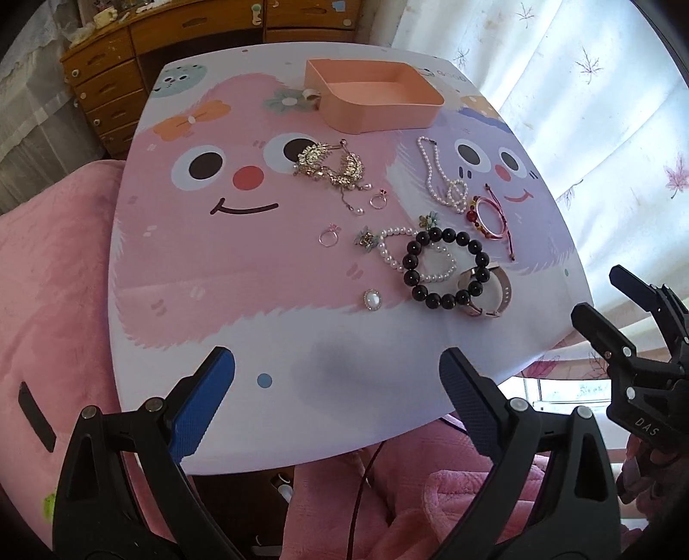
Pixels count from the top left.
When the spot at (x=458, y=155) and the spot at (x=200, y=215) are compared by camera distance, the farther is the spot at (x=458, y=155).
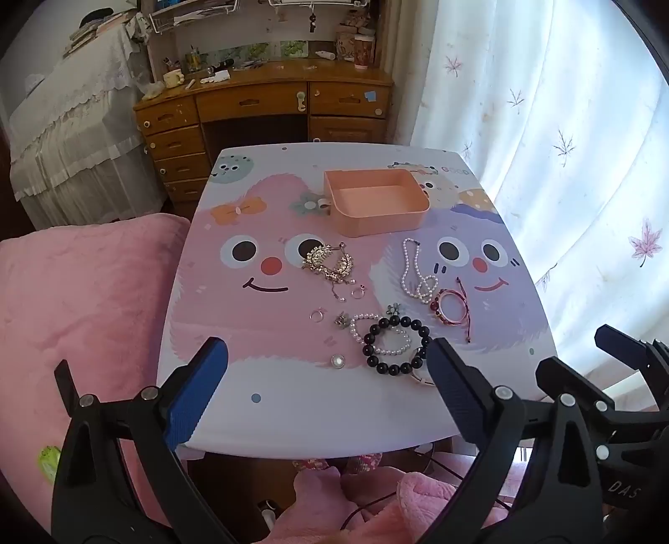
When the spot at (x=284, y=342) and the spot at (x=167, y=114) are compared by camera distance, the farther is the spot at (x=167, y=114).
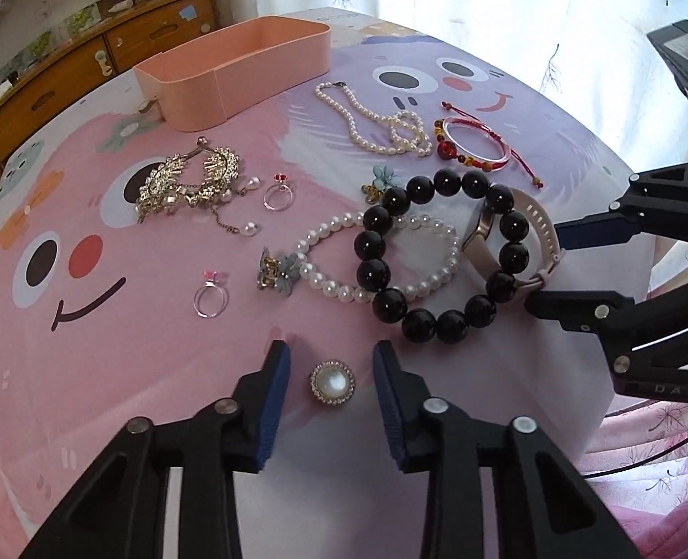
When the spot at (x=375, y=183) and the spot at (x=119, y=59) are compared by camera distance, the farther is the spot at (x=119, y=59).
